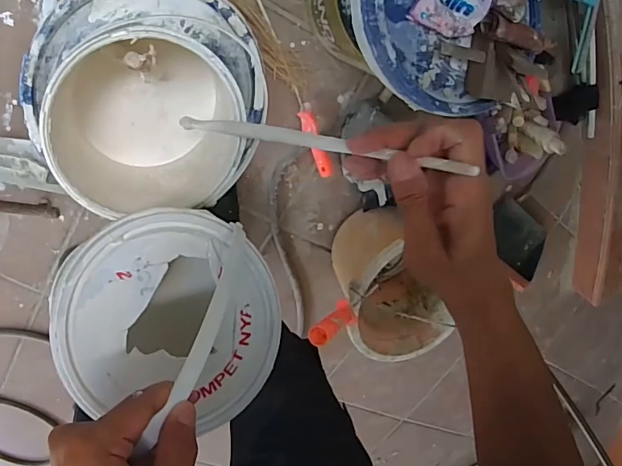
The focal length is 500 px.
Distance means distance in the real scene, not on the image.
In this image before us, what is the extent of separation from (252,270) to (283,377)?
0.321 meters

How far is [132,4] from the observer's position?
513 mm

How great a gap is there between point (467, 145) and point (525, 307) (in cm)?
141.6

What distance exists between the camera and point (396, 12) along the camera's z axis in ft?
2.025

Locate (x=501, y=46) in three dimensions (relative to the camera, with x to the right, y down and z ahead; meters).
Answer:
(0.279, -0.243, 0.616)

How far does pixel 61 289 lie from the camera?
12.38 inches

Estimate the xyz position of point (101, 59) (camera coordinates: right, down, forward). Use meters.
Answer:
(-0.226, -0.196, 0.493)

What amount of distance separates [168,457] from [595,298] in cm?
155.3

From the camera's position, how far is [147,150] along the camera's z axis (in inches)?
21.98

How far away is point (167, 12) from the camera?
1.731ft

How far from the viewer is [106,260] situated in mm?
330

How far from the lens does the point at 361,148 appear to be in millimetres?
305

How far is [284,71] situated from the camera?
900 mm

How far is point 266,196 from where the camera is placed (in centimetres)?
105.1

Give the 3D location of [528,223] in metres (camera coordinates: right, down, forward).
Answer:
(0.622, -0.021, 1.299)
